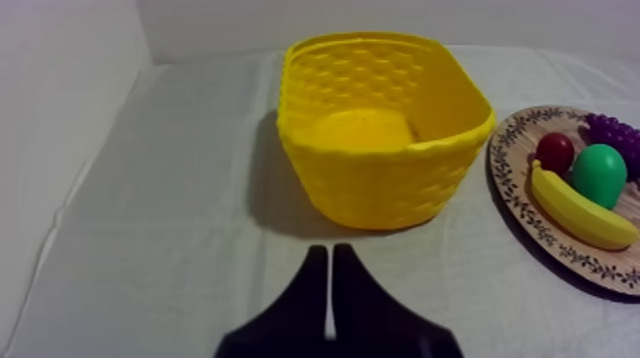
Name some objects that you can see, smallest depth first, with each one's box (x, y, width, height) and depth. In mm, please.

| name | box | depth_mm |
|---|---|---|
| yellow banana | [531, 160, 107, 89] | 290 |
| green egg | [571, 144, 56, 65] | 315 |
| red ball | [535, 132, 39, 44] | 360 |
| purple grape bunch | [585, 113, 55, 67] | 361 |
| round patterned plate | [489, 107, 151, 190] | 417 |
| yellow basket | [277, 32, 218, 197] | 450 |

